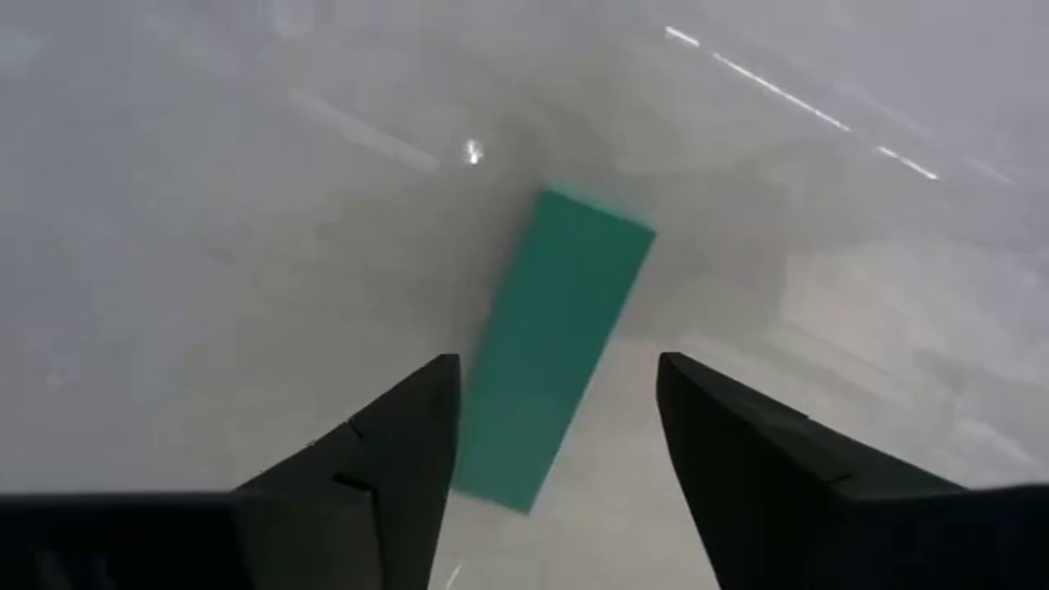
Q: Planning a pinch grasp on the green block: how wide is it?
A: 1.0 inches.
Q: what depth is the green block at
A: 4.4 inches.
